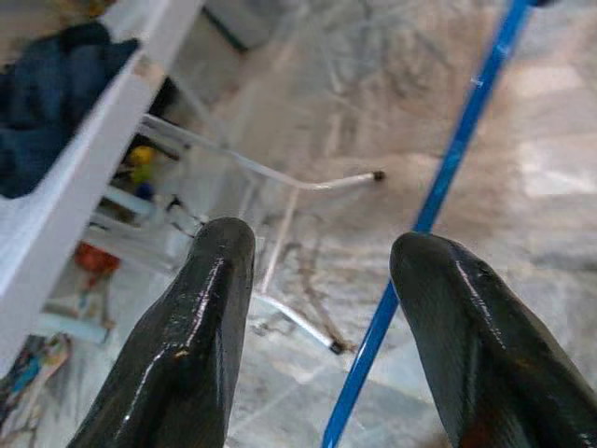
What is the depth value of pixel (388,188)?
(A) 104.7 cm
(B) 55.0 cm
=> (A) 104.7 cm
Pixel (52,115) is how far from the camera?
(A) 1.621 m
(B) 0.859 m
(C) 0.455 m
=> (C) 0.455 m
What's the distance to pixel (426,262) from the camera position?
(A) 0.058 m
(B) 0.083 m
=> (B) 0.083 m
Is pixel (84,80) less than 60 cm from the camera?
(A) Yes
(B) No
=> (A) Yes
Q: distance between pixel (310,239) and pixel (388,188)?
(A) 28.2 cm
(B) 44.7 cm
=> (A) 28.2 cm
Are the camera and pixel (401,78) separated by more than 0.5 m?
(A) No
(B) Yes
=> (B) Yes
